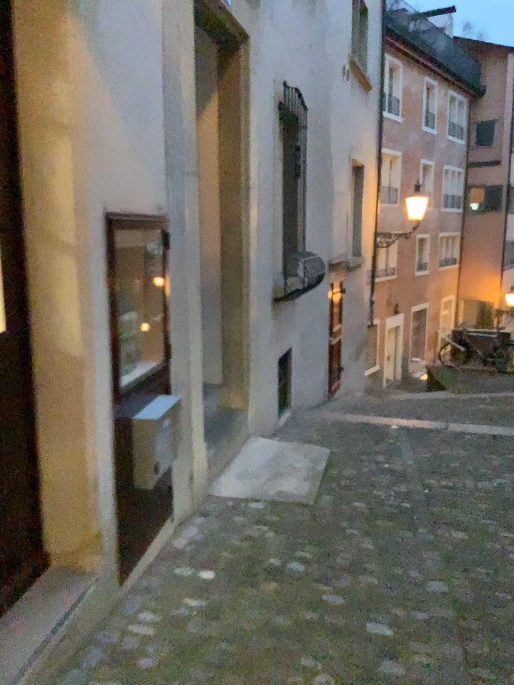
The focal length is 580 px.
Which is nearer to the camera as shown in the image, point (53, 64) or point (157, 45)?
point (53, 64)

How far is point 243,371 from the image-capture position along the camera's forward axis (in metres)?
4.74

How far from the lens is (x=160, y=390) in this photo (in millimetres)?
2682

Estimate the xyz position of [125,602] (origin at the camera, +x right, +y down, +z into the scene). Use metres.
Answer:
(-0.52, 1.07, 2.31)

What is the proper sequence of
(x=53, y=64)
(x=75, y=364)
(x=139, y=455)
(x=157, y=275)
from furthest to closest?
(x=157, y=275)
(x=139, y=455)
(x=75, y=364)
(x=53, y=64)

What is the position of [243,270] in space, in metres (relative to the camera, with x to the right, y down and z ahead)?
(-0.10, -0.50, 4.48)

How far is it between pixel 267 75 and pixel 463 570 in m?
3.83

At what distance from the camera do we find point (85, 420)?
206 centimetres

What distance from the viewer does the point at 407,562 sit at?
2.81m

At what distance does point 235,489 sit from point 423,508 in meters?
1.15

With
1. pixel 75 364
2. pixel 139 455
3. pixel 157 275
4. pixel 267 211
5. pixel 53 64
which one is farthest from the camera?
pixel 267 211

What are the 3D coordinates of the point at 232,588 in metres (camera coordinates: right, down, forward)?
(-0.10, 1.08, 2.46)

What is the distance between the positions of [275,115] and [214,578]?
147 inches

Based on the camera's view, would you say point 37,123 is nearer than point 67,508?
Yes

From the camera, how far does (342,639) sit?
212 centimetres

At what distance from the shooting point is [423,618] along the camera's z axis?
2.32 m

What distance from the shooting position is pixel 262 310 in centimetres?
486

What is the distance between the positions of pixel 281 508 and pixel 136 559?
1.10 m

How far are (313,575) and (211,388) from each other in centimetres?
183

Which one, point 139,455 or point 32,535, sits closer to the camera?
point 32,535

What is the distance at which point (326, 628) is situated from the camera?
2189mm

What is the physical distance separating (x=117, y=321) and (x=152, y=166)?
0.69 m

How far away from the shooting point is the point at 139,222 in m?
2.36
